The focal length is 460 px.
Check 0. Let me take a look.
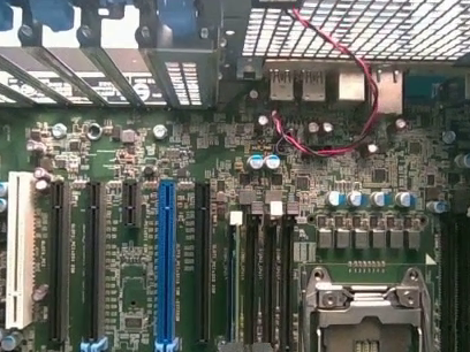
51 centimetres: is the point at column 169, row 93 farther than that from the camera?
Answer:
No.
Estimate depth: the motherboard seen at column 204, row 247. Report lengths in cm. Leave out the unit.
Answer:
26
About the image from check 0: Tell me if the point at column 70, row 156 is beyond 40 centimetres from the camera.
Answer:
No.
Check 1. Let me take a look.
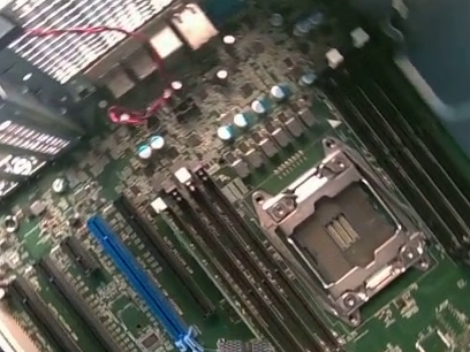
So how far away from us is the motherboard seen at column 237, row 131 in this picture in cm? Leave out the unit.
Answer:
28
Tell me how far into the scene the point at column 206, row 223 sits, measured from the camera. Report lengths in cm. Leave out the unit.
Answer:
28
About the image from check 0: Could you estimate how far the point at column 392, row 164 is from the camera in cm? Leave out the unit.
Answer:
27
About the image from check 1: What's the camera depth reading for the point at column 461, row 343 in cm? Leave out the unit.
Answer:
28
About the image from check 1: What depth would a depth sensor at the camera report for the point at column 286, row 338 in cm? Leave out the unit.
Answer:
27
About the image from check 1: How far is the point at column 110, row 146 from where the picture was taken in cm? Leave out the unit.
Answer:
28
